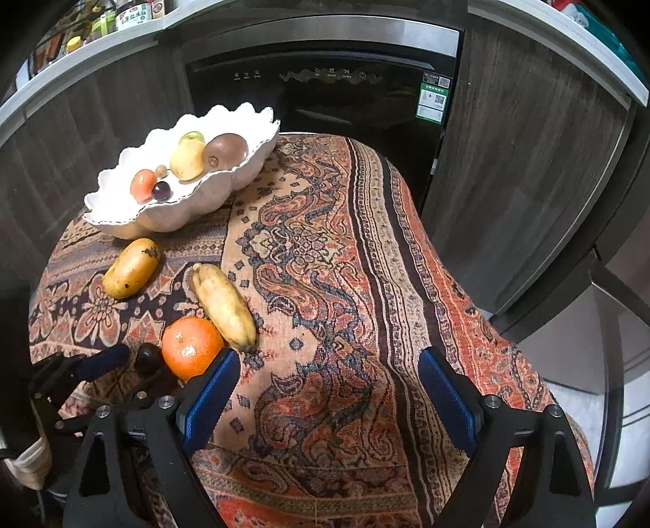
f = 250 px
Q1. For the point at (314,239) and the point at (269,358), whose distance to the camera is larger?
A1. The point at (314,239)

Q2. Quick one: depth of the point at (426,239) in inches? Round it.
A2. Approx. 10 inches

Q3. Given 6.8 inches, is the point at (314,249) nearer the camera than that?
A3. No

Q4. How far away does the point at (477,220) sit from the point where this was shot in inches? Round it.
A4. Approx. 17 inches

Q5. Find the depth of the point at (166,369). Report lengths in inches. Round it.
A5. Approx. 6 inches

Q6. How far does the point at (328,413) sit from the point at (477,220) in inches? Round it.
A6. Approx. 18 inches

